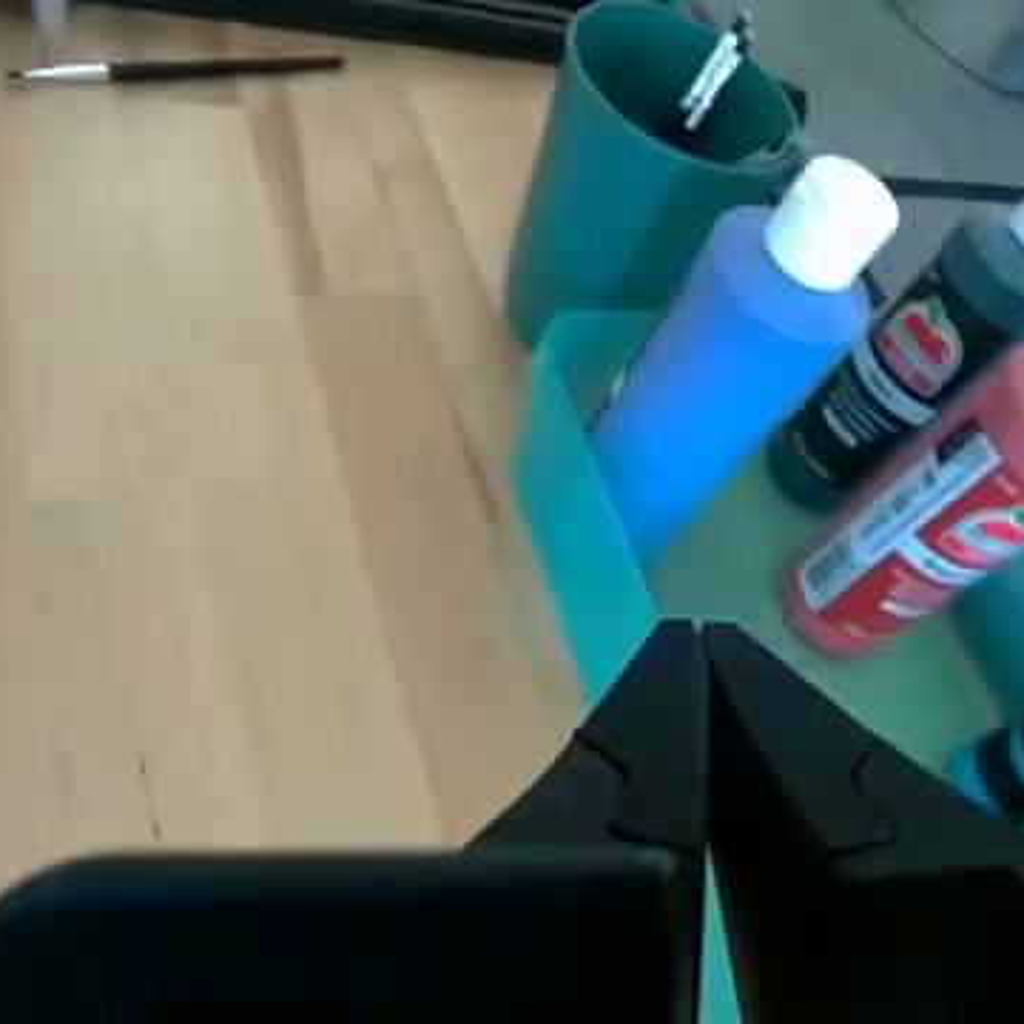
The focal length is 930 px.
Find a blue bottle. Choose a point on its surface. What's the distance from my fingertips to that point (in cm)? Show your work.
Where the fingertips would meet: pixel (707, 663), depth ≈ 10.9 cm
Blue bottle: pixel (758, 328), depth ≈ 23.8 cm
Forward = object depth - fingertip depth = 23.8 - 10.9 = 12.9 cm
Right of the fingertips ≈ 2.5 cm
Down from the fingertips ≈ -6.4 cm
Straight-line distance = √(forward² + right² + down²) = √(12.9² + 2.5² + (-6.4)²) = 14.6 cm
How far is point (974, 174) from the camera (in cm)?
257.9
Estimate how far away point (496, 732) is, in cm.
29.5
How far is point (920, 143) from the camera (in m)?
2.55
